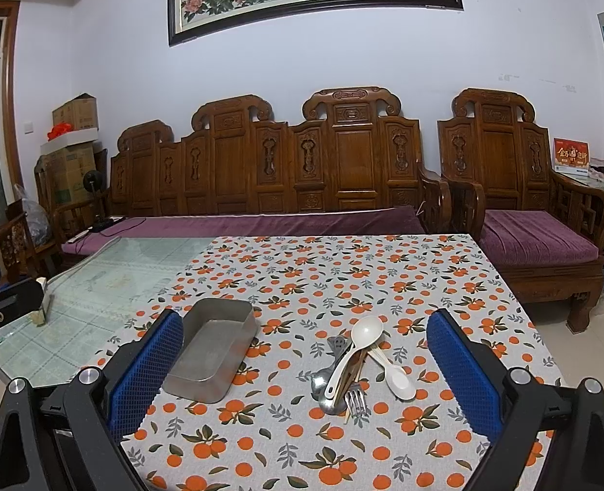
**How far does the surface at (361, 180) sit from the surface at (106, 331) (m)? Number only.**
1.314

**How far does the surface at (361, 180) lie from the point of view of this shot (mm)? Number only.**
1493

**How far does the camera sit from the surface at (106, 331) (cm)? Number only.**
55.4

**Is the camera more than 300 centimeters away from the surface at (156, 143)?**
no

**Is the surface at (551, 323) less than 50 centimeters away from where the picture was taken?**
no

